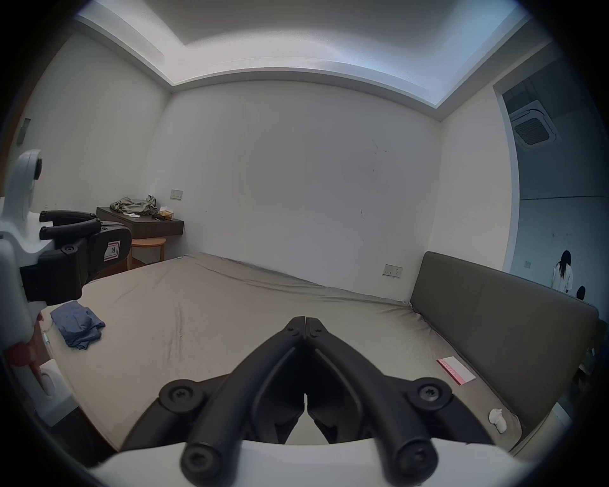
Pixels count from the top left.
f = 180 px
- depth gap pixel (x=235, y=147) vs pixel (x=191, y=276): 0.43 metres
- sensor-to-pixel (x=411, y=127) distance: 1.29 metres
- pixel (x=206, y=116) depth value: 1.42 metres
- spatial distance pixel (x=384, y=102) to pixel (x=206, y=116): 1.83 metres
